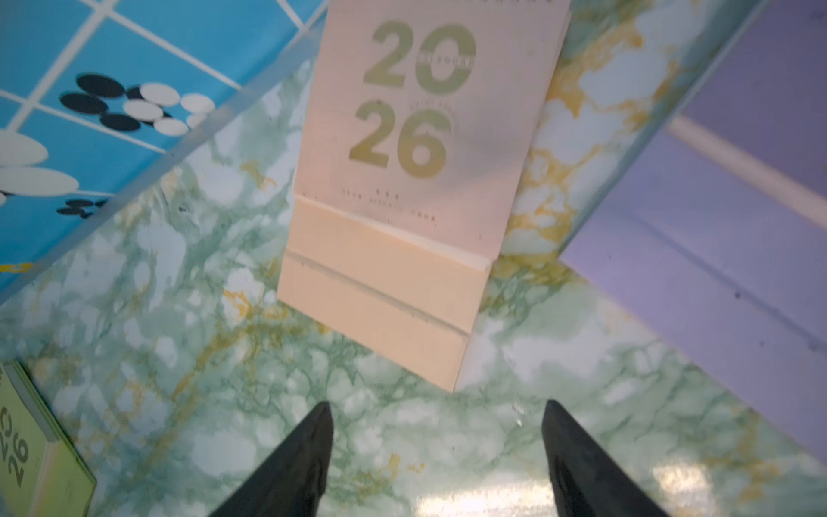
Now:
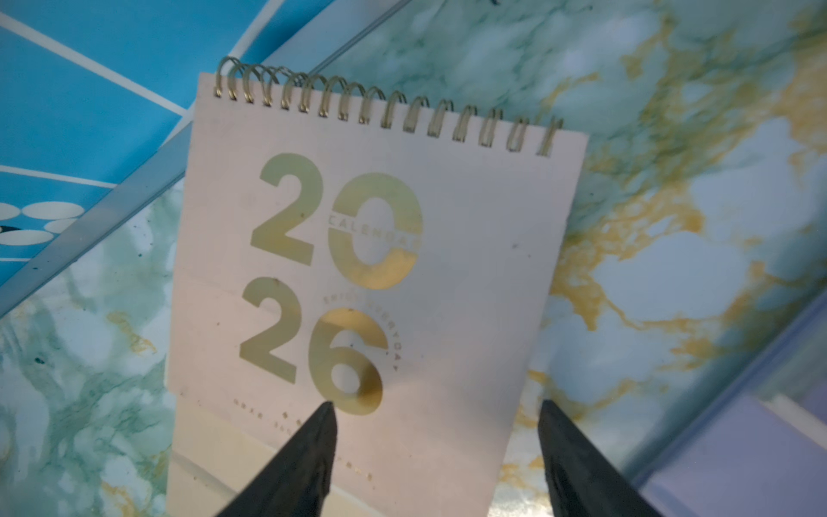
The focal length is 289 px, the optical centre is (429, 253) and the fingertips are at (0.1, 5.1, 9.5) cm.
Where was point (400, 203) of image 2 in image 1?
[462, 39]
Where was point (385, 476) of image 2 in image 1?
[443, 215]
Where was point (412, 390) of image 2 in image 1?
[465, 152]
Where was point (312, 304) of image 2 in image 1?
[402, 111]
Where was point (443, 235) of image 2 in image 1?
[486, 56]
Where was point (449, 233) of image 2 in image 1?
[491, 54]
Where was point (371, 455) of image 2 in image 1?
[435, 203]
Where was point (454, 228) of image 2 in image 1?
[494, 50]
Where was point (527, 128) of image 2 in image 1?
out of view
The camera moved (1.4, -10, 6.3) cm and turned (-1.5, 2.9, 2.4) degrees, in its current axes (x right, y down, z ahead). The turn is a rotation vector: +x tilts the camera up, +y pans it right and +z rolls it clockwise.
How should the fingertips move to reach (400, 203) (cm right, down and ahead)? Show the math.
Same point in image 1: (462, 39)
Lens distortion: small, but non-square pixels can throw off triangulation
Depth by eye ≈ 9.7 cm
Right of the camera = (x - centre x) · depth / focal length = (400 - 429) · 9.7 / 289 = -1.0 cm
Down from the camera = (y - centre y) · depth / focal length = (203 - 253) · 9.7 / 289 = -1.7 cm
Offset = (right, down, depth) - fingertips = (-1.0, -1.7, 9.7) - (0.1, 5.1, 9.5) = (-1.1, -6.8, 0.2) cm
Between the fingers? no
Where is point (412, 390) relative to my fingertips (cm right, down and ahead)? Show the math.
Same point in image 1: (465, 152)
Lens distortion: small, but non-square pixels can throw off triangulation
Depth by eye ≈ 10.2 cm
Right of the camera ≈ -0.6 cm
Down from the camera ≈ 4.5 cm
Offset = (right, down, depth) - fingertips = (-0.6, 4.5, 10.2) - (0.1, 5.1, 9.5) = (-0.7, -0.6, 0.7) cm
Between the fingers? maybe
